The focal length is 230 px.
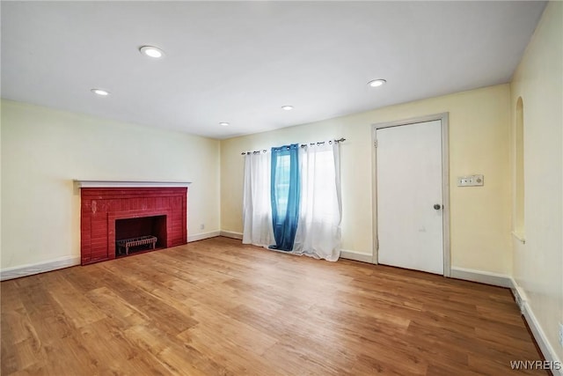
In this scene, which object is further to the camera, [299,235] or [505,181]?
[299,235]

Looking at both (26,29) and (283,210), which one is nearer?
(26,29)

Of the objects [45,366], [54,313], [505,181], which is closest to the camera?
[45,366]

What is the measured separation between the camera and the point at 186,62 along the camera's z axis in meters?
2.13

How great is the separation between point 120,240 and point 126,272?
1.27m

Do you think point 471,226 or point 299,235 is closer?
point 471,226

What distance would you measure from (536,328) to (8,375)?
11.8 feet

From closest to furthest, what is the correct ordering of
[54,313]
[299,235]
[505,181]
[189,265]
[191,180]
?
[54,313], [505,181], [189,265], [299,235], [191,180]

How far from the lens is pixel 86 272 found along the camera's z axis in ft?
10.4

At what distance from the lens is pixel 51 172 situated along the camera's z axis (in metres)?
3.29

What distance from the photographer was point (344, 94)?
9.41 feet

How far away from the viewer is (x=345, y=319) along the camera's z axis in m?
2.03

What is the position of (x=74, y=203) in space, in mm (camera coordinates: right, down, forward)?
(-3138, 240, 3479)

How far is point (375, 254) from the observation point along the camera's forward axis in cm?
342

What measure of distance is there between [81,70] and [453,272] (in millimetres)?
4672

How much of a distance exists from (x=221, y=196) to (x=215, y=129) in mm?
1751

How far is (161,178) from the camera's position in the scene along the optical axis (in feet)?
14.8

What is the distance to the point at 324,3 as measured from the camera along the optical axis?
144cm

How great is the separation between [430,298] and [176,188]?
14.6 feet

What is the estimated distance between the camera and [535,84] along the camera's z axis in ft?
5.73

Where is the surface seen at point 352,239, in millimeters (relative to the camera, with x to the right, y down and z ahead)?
(1127, 826, 3654)

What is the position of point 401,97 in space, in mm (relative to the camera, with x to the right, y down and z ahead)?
(1549, -1169, 2963)

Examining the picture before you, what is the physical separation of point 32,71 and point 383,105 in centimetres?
400
